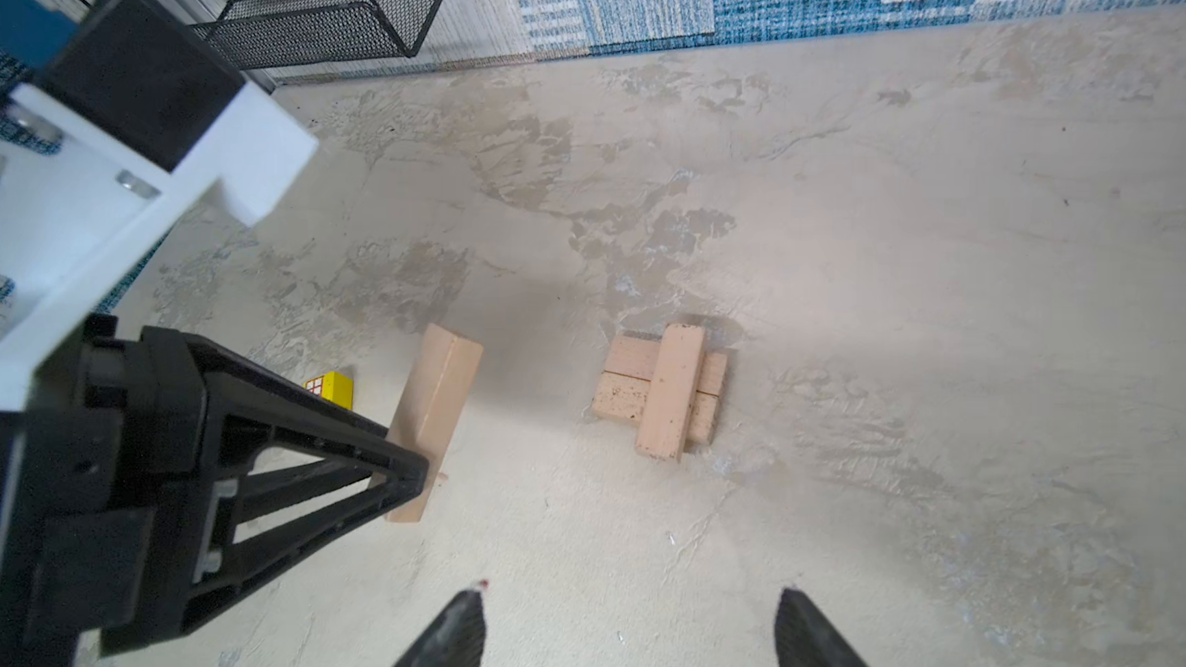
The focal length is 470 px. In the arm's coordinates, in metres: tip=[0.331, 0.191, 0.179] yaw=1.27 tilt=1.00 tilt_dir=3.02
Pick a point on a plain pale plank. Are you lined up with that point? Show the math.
Plain pale plank: at (666, 416)
Where the gripper would land, going straight down: (710, 629)
Error right in the image ≈ -0.012 m
Error up in the image ≈ 0.097 m
Image right, in the arm's axes = (cos(yaw), sin(yaw)) = (cos(1.27), sin(1.27)) = (0.296, 0.955)
Image up, in the arm's axes = (-sin(yaw), cos(yaw)) = (-0.955, 0.296)
Move = error right × image right + error up × image up = -0.012 × (0.296, 0.955) + 0.097 × (-0.955, 0.296) = (-0.096, 0.017) m
Goal = tip + move = (0.331, 0.191) + (-0.096, 0.017) = (0.235, 0.208) m
Length of the move = √((-0.096)² + 0.017²) = 0.097 m
Lined up (within 0.02 m)? 0.097 ≥ 0.02, so no
